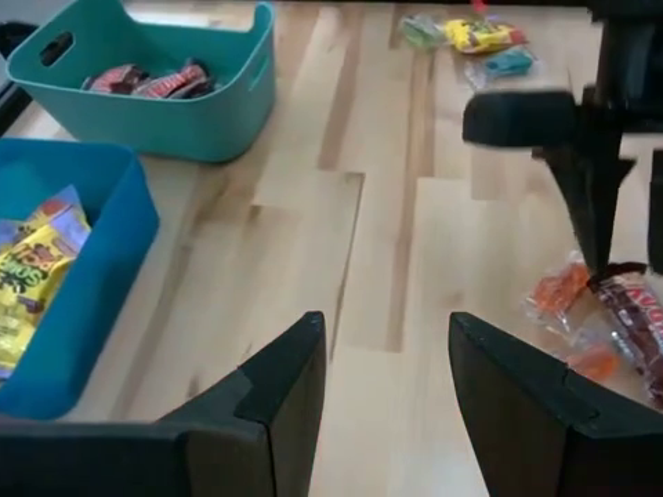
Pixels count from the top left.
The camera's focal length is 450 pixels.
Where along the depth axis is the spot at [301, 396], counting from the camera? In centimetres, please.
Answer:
7.6
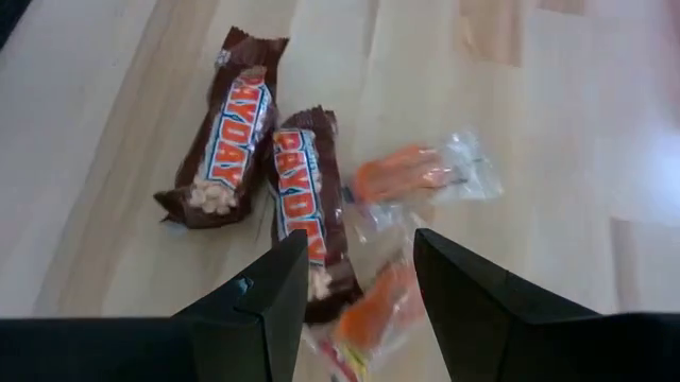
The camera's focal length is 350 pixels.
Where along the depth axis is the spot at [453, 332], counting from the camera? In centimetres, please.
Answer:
8.4
